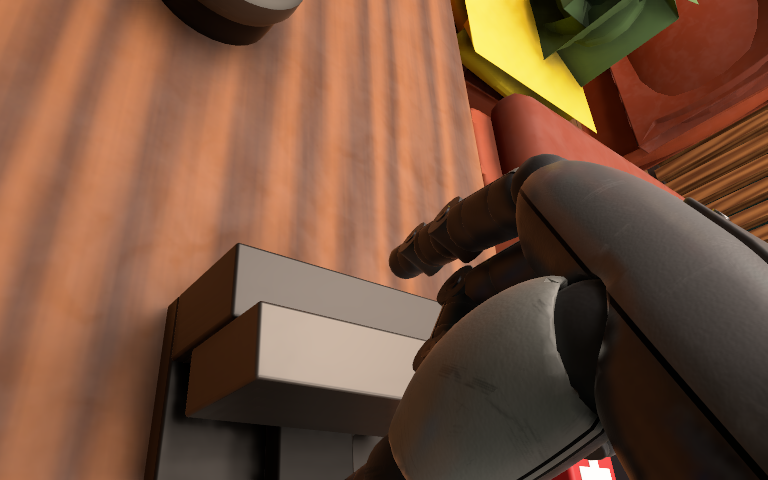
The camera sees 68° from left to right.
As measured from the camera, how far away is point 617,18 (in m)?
1.489

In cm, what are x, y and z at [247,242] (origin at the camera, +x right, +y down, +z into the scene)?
(-9.6, 0.2, 40.0)

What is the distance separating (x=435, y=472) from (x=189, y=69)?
41.9 cm

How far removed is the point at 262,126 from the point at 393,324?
0.715 ft

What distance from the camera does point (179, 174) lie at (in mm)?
388

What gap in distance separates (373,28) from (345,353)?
1.533 feet

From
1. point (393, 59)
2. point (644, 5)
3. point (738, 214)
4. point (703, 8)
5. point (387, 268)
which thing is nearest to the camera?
point (387, 268)

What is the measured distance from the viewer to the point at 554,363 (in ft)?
0.239

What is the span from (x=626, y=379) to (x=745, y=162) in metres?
3.757

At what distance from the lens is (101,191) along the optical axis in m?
0.347

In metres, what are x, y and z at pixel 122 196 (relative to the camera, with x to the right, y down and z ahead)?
(-0.162, -0.027, 0.355)

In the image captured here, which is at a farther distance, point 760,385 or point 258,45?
point 258,45

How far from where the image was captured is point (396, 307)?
0.333m

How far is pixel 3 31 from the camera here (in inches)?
13.84

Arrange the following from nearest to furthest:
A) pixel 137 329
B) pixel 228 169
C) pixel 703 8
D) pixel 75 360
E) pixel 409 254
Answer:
pixel 409 254 < pixel 75 360 < pixel 137 329 < pixel 228 169 < pixel 703 8

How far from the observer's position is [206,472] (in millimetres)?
298

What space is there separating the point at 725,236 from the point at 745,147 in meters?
3.702

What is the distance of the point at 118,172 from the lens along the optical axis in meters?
0.360

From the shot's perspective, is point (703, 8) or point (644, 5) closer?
point (644, 5)

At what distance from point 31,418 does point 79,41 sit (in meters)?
0.247

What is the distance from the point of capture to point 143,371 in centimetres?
31.7

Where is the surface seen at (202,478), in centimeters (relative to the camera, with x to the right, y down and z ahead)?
(-9.4, 12.3, 29.5)

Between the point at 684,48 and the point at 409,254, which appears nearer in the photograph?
the point at 409,254
